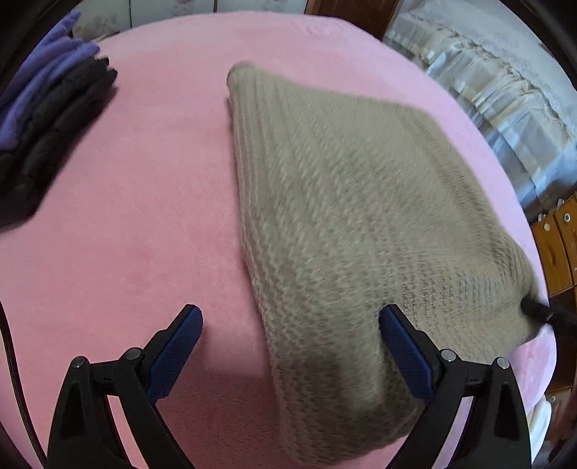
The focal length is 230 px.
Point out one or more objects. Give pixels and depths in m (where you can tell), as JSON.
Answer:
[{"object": "black cable", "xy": [8, 344]}, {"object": "beige knit sweater", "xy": [344, 202]}, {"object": "pink blanket", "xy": [125, 217], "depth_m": 0.148}]

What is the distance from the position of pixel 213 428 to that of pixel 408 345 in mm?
127

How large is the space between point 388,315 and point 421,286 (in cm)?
4.0

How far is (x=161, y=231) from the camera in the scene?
0.494ft

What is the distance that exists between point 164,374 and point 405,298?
132 millimetres

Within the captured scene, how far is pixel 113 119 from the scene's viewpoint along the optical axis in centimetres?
21.4

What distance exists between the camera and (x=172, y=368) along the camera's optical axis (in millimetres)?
72

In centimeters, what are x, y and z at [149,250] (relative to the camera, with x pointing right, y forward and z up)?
(-10.1, 14.2, -1.1)

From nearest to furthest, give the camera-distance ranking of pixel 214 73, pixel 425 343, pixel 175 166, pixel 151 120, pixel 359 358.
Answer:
pixel 425 343
pixel 359 358
pixel 175 166
pixel 151 120
pixel 214 73

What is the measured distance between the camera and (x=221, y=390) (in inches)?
4.35

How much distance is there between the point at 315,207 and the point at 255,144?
7.5 cm

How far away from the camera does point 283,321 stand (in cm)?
11.3

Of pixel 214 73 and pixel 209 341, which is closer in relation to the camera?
pixel 209 341

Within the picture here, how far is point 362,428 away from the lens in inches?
3.24

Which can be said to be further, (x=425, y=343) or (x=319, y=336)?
(x=319, y=336)

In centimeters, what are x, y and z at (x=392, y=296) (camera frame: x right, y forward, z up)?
(6.1, 11.8, -3.6)

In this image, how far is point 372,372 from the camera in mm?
96

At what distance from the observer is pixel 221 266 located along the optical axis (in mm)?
148
